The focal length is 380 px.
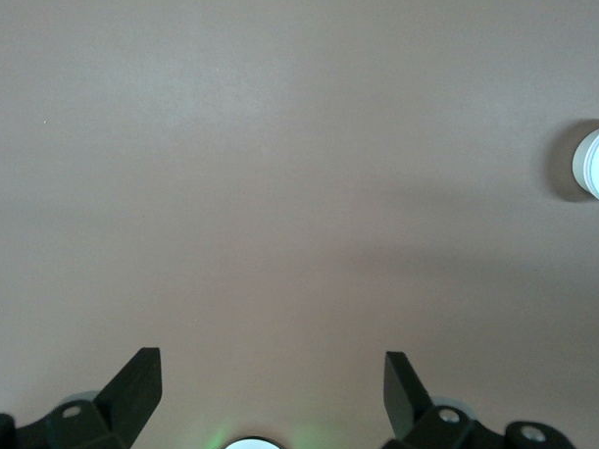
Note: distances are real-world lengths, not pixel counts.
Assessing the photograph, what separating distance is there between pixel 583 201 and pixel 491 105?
0.202 m

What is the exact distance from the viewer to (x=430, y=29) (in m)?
0.525

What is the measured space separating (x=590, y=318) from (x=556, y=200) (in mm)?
204

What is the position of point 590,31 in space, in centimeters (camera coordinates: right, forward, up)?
(39.1, 51.4, 25.9)

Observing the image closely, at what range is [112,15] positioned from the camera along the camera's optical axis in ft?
1.785

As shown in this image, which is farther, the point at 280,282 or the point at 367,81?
the point at 280,282

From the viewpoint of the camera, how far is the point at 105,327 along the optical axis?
658mm

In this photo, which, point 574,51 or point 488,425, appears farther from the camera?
point 488,425

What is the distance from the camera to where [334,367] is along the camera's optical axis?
0.647 m

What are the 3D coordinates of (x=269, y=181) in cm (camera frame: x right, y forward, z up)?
(-4.7, 58.4, 6.5)

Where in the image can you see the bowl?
[595,164]

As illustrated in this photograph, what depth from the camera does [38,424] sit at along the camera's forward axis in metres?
0.104

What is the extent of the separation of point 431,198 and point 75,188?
56.0cm

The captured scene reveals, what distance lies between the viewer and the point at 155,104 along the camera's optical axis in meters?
0.569

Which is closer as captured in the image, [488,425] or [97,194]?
[97,194]

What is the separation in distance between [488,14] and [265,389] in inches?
26.61

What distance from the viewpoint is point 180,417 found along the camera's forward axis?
0.690 m

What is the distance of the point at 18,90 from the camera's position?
1.888 feet
